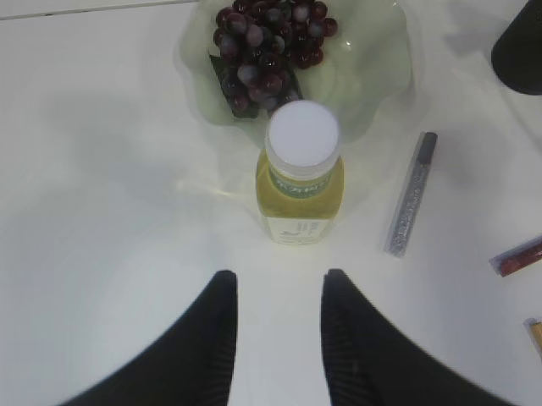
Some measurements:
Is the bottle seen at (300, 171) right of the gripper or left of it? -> right
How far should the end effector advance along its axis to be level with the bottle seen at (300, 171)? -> 107 millimeters
